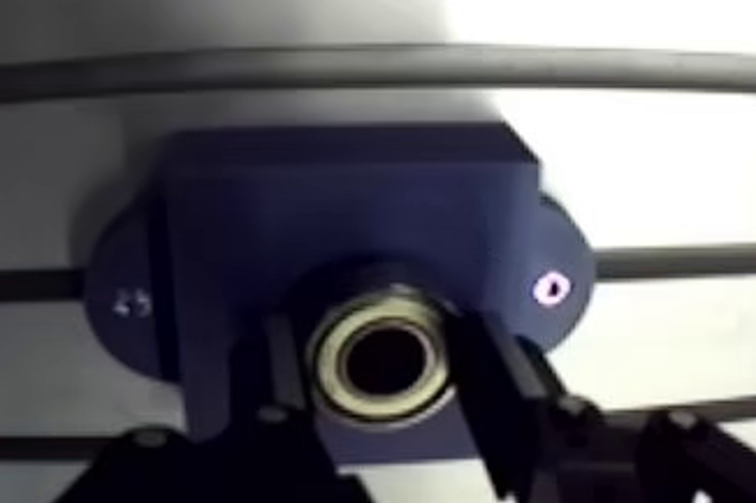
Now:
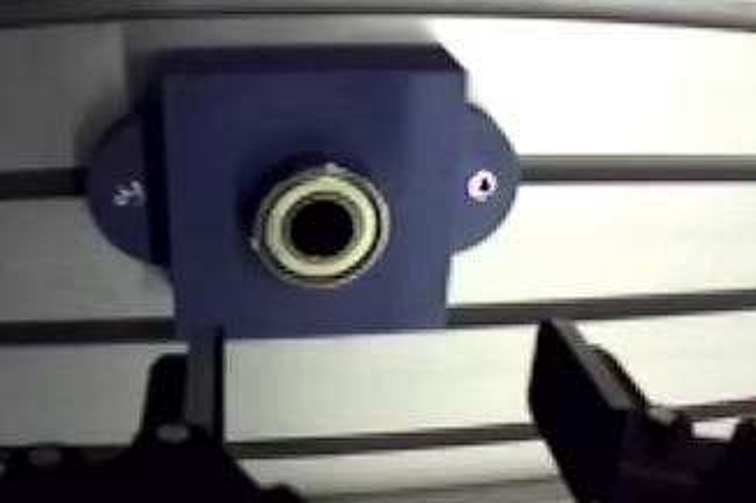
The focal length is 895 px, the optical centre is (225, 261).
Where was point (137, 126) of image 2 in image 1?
[142, 224]
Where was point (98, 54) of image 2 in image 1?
[95, 135]
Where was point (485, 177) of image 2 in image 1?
[556, 280]
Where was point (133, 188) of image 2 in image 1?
[137, 296]
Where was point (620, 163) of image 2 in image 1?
[709, 253]
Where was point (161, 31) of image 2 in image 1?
[171, 108]
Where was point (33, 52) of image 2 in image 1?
[22, 133]
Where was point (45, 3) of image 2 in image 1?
[36, 74]
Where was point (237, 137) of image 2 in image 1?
[265, 243]
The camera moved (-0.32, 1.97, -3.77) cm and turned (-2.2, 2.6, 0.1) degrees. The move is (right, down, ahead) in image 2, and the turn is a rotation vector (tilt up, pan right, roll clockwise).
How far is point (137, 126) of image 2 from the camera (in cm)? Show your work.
In image 1: (142, 224)
Lens distortion: small
Without the rotation = (142, 224) rotated by (2.2, -2.6, -0.1) degrees = (100, 189)
Disparity in y = 189 − 126 = 63 px
Pixels from centre = 189 − 261 = -72 px
Depth = (focal length × move down − pixels from centre × move ahead) ÷ disparity = (895 × 1.97 − (-72) × (-3.77)) ÷ 63 = (1763.15 − 271.44) ÷ 63 = 1491.71 ÷ 63 = 23.7 cm
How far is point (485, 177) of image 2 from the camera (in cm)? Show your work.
In image 1: (556, 280)
Lens distortion: too large to triangulate
Depth ≈ 23.9 cm
